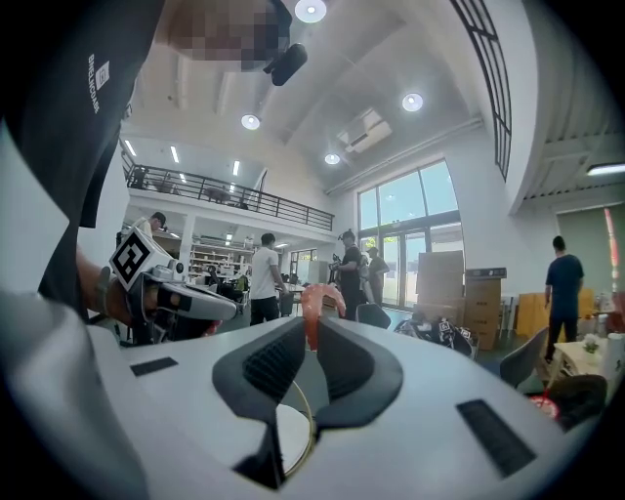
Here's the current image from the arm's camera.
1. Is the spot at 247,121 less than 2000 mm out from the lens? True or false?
false
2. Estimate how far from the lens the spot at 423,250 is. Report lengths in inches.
141.6 in
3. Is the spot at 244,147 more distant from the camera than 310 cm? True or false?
true
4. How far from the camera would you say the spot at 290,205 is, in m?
5.631 m
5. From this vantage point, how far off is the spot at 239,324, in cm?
243.0 cm
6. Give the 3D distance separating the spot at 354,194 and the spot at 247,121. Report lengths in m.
4.621 m
